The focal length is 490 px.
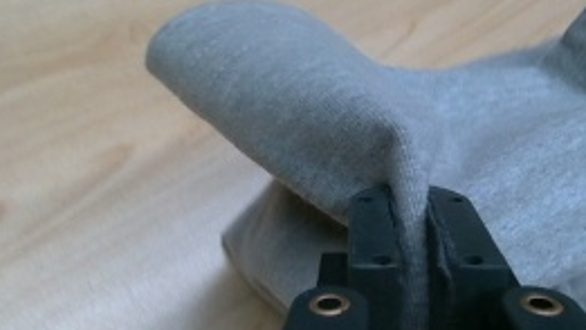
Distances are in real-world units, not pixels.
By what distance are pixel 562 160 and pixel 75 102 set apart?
7.66 inches

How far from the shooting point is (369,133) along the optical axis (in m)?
0.088

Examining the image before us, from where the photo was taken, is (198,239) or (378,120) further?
(198,239)

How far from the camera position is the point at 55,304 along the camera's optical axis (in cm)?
17.4

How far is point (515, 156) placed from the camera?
0.398 feet

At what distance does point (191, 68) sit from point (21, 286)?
0.376ft

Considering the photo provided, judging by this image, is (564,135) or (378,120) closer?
(378,120)

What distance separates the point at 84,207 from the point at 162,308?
0.051m

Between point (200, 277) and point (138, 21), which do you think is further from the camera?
point (138, 21)

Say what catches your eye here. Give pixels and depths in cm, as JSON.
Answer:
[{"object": "grey garment", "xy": [508, 156], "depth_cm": 12.1}]

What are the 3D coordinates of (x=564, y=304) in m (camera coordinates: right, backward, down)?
(0.038, -0.064, 0.020)

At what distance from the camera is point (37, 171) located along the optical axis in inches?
7.98

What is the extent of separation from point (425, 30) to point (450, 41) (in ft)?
0.054

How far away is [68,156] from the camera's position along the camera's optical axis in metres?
0.209

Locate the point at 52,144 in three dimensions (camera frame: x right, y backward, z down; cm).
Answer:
(-9.5, -21.1, -0.8)

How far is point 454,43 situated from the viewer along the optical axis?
0.954 ft

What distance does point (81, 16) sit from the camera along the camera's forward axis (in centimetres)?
25.5

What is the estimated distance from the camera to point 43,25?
0.814ft
